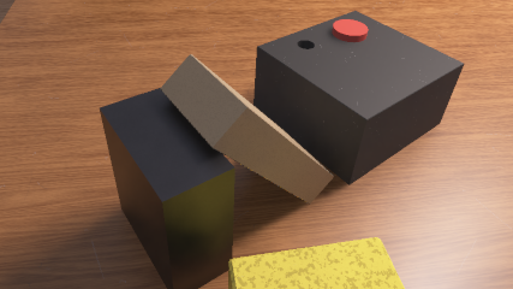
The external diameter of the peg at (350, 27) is 3.4 cm.
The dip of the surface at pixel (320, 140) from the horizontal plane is 90°.
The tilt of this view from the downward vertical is 47°.
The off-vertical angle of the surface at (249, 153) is 0°.
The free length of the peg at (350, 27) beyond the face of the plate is 0.7 cm.
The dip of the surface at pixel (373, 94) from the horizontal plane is 0°.
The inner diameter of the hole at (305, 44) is 1.7 cm.
